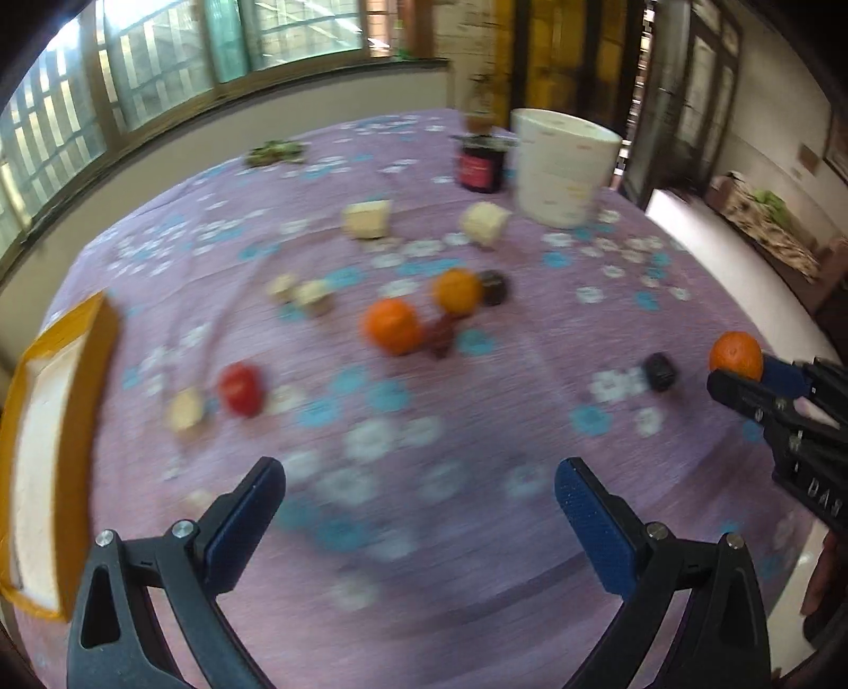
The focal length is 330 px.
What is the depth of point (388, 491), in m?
0.154
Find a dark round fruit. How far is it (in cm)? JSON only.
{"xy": [496, 283], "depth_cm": 20.6}
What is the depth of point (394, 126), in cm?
48.7
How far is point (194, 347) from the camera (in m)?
0.208
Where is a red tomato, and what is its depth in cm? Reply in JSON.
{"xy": [239, 386], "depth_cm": 16.5}
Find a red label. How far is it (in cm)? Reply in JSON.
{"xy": [475, 170], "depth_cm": 29.6}
